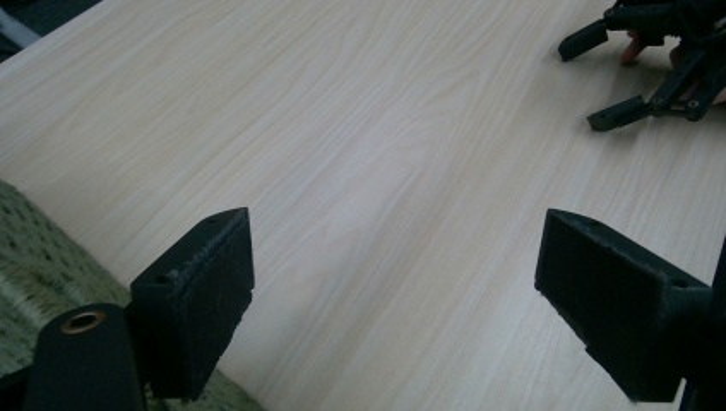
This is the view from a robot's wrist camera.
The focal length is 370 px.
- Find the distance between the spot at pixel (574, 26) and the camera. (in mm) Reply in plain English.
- Approximately 390 millimetres.
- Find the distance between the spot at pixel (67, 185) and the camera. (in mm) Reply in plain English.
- Approximately 293 millimetres.
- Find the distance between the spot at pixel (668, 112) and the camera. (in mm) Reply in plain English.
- Approximately 290 millimetres.
